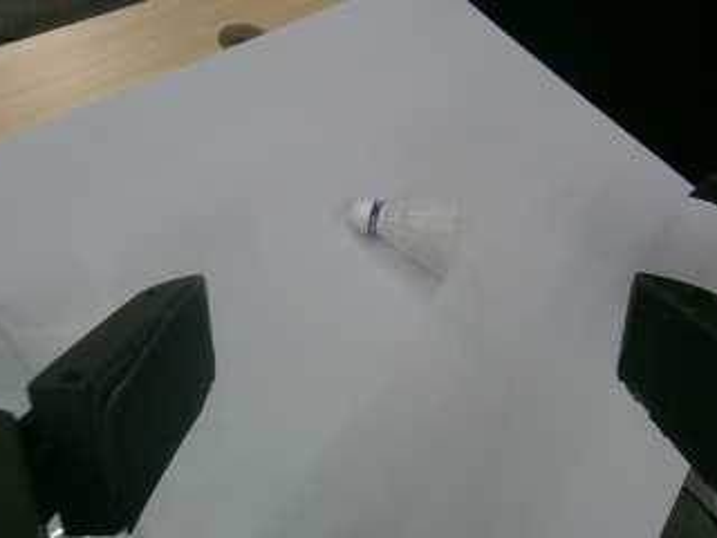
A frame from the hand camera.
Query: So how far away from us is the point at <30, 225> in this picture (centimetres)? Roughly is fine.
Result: 31 centimetres.
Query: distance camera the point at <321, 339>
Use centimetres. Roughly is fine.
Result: 33 centimetres.
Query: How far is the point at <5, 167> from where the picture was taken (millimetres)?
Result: 326 millimetres.
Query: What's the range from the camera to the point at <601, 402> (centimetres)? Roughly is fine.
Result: 36 centimetres.
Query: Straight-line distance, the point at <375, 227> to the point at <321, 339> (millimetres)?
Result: 90 millimetres.
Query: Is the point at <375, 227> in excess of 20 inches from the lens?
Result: Nope.
